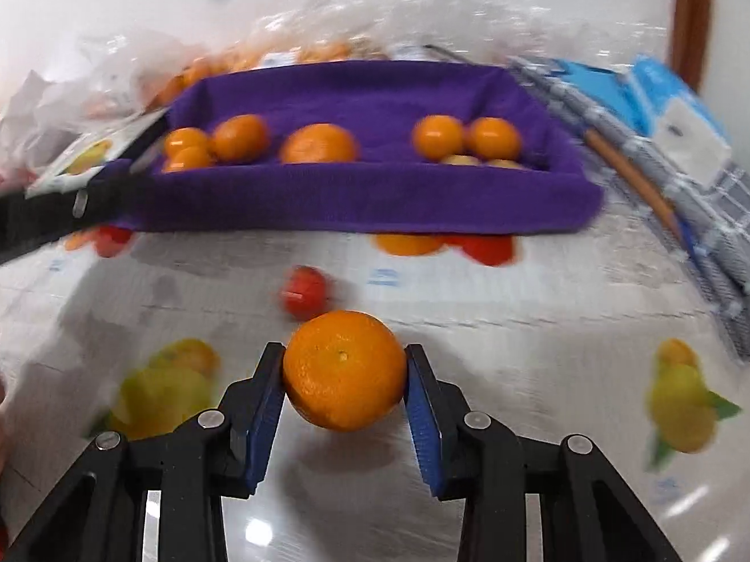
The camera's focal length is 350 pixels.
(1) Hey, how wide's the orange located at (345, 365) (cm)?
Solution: 3.8
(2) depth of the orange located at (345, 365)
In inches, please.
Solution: 4.0
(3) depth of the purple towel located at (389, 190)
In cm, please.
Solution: 17.5
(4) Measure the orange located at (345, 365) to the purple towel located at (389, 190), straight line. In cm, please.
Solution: 10.3
